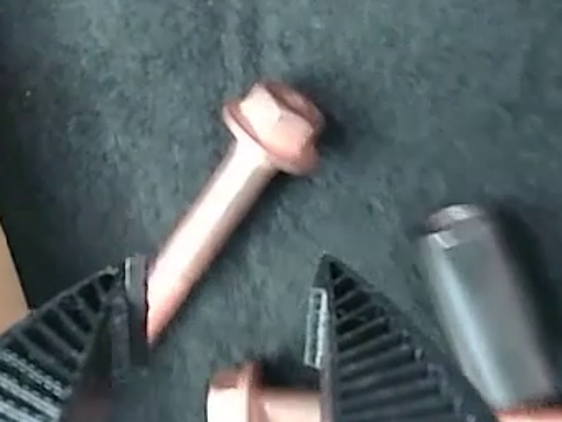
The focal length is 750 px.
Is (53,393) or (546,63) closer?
(53,393)

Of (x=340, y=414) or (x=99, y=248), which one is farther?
(x=99, y=248)

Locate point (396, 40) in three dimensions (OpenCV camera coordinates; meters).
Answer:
(0.022, -0.033, 0.144)

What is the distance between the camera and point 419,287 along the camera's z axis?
0.529ft

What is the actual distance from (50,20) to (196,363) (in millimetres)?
86

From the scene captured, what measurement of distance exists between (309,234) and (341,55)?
39mm

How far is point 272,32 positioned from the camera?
14.9cm

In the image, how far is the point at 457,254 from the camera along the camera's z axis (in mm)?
145

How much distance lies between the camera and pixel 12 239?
0.181 meters

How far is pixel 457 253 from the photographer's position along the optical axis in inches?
5.69

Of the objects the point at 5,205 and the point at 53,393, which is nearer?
the point at 53,393

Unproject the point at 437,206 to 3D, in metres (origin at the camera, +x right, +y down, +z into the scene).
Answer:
(0.031, -0.001, 0.154)

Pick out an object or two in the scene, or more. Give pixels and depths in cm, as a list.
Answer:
- spare sleeve [478,292]: 14.6 cm
- loose bolt [243,188]: 15.1 cm

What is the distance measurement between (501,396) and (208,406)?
0.065 metres

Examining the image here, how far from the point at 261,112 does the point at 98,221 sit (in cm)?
5.3

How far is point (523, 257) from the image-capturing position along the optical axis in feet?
0.505

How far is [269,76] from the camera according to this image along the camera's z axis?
0.497 ft

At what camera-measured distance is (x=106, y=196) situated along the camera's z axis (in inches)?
6.70
